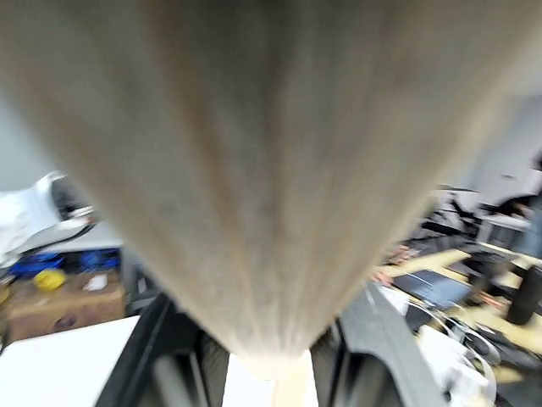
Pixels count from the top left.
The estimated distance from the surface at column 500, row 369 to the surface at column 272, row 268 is 86 centimeters.
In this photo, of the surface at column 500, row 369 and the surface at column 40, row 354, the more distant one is the surface at column 500, row 369.
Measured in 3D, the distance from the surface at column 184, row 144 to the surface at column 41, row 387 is 62 centimeters.
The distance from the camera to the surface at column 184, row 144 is 4 centimeters.
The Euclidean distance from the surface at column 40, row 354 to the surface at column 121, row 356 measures 65 centimeters.
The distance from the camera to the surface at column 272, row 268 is 4 centimeters.
